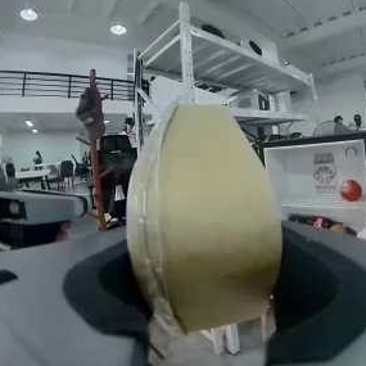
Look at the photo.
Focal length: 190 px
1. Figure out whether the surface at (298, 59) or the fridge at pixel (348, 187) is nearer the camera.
the fridge at pixel (348, 187)
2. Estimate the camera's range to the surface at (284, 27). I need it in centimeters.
about 196.3 cm
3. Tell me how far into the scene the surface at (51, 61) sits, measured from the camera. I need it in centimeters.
about 441.2 cm
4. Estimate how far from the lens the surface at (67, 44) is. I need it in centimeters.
about 441.2 cm
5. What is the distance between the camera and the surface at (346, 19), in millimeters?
about 1430 mm
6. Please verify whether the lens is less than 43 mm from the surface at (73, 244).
no
